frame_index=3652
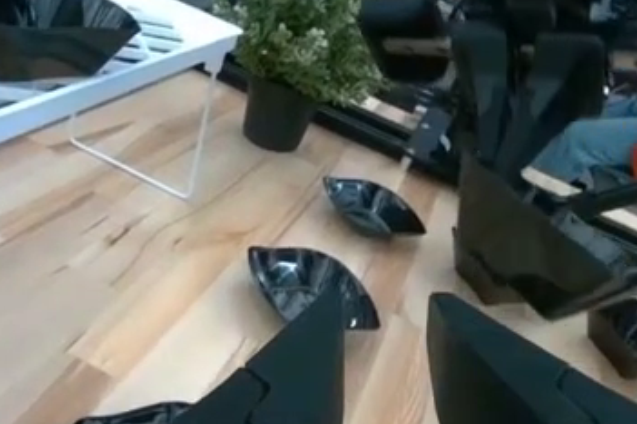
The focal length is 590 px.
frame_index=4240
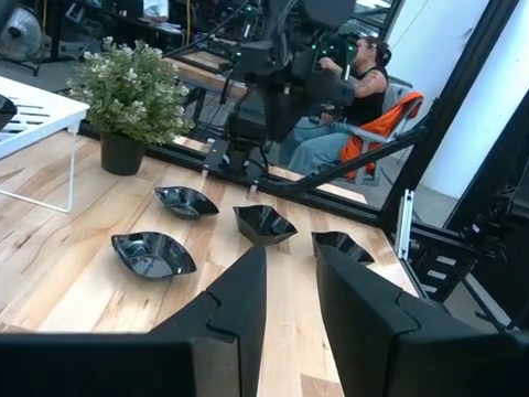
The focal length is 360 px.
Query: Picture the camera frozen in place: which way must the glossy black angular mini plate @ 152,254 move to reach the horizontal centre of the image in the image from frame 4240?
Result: right
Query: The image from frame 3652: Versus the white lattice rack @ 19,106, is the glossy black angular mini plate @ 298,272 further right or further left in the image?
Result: right
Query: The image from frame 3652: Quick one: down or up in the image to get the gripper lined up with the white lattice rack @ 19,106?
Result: up
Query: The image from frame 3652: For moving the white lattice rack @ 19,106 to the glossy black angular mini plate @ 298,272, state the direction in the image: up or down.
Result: down
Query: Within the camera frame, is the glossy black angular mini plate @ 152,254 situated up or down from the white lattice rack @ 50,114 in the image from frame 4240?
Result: down
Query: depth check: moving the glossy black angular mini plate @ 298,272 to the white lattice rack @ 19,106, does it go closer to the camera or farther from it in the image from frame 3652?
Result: closer
